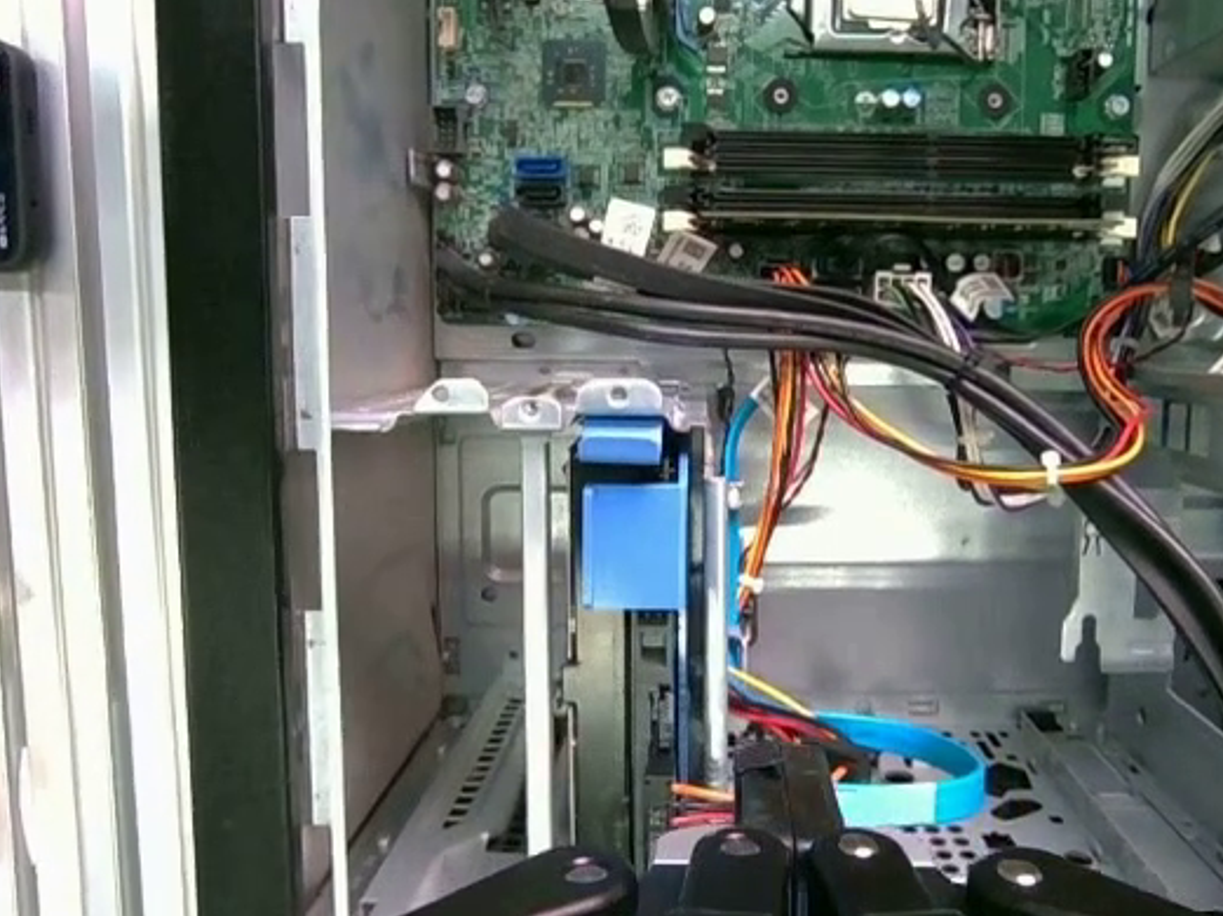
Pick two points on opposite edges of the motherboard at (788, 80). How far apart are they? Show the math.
Physical span ≈ 24.5 cm
Endpoints: (432, 75), (1133, 85)
Apparent span = √((1133 − 432)² + (85 − 75)²) = 701 px
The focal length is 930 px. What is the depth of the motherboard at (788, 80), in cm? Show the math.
Distance from the camera = focal length × physical span ÷ apparent span = 930 × 24.5 ÷ 701 = 32.5 cm
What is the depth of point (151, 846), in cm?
35.4
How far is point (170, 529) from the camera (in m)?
0.347
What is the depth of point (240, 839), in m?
0.178
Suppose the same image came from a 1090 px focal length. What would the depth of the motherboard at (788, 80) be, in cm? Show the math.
Distance from the camera = focal length × physical span ÷ apparent span = 1090 × 24.5 ÷ 701 = 38.1 cm
